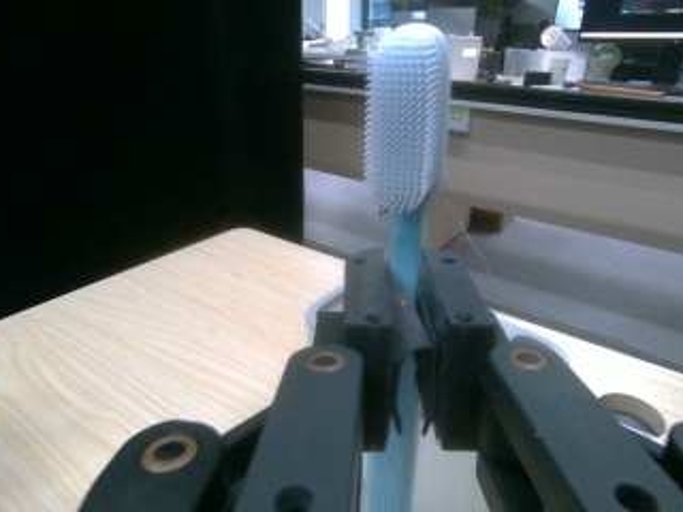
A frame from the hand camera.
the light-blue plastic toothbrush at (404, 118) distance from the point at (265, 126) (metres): 1.41
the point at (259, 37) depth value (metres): 1.31
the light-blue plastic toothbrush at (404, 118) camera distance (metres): 0.08
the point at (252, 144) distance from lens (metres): 1.48
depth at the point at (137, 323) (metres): 0.48
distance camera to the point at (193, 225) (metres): 1.52
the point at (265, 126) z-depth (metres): 1.42
